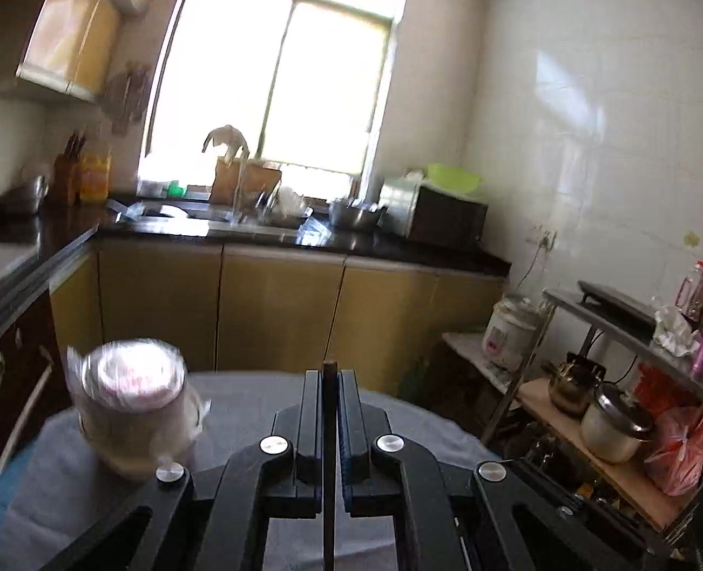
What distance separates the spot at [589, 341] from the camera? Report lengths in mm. 1002 mm
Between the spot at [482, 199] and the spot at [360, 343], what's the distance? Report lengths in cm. 103.2 cm
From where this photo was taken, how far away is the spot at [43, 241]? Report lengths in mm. 581 mm
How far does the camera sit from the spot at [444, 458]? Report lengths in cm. 51.9 cm
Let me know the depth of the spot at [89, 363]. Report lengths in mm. 307 mm
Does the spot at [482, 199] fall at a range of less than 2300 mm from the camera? yes
